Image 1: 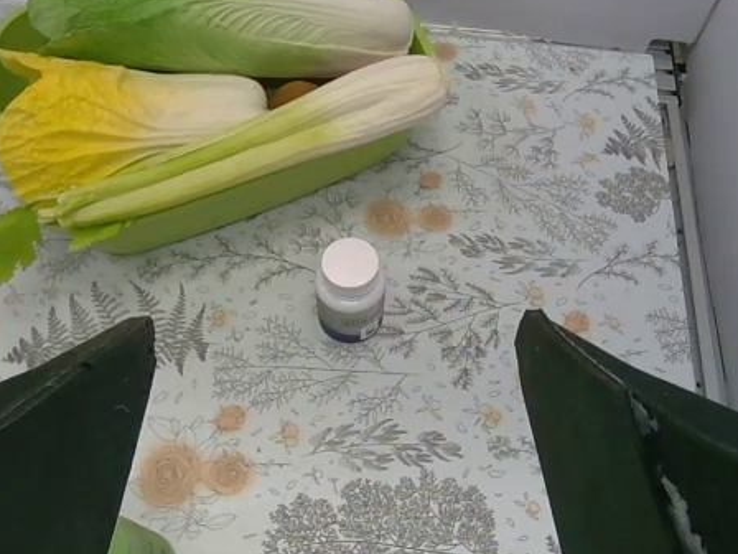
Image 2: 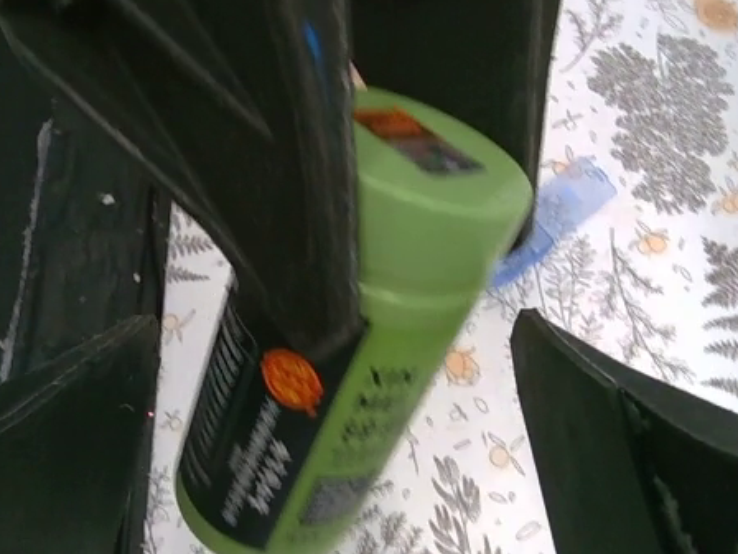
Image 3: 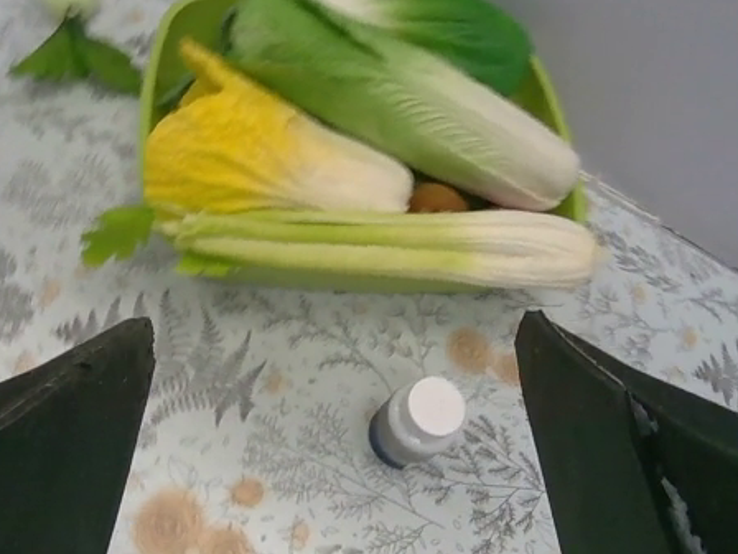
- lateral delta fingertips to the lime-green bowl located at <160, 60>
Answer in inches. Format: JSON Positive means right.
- {"right_in": -5.7}
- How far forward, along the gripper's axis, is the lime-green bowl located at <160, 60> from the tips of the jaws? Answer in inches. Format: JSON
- {"value_in": 14.4}
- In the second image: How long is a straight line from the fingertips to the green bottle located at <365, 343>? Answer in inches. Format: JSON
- {"value_in": 1.4}
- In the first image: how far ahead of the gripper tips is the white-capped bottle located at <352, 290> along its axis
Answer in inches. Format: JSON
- {"value_in": 6.8}
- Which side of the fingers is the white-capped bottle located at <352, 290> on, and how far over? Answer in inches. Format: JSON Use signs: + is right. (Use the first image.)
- {"right_in": 0.3}
